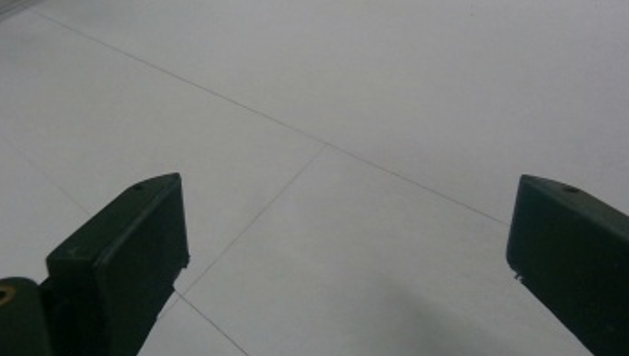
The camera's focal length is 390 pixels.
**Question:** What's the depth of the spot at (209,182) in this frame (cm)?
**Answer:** Approximately 18.1 centimeters

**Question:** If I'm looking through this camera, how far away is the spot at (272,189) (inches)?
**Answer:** Approximately 6.9 inches

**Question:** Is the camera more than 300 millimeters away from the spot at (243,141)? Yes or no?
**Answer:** No

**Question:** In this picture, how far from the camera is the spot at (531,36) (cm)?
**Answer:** Approximately 22.3 centimeters

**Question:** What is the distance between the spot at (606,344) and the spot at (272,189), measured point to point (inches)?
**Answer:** Approximately 5.1 inches

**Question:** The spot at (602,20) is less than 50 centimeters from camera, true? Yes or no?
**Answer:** Yes

